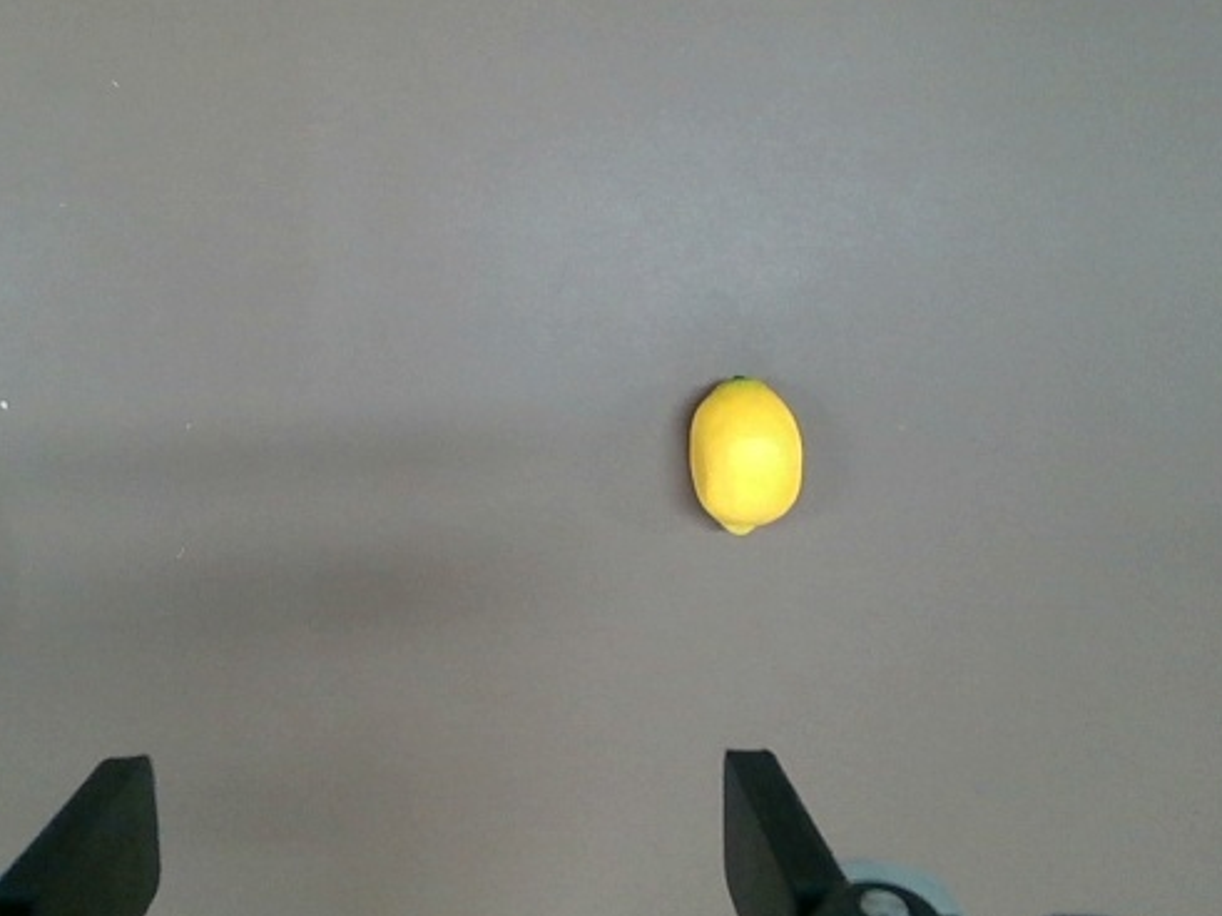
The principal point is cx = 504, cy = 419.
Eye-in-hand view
Give me the signed offset of the lemon from the camera along each of the axes x right, y down, z forward, in meters. Answer: (0.135, 0.004, 0.546)
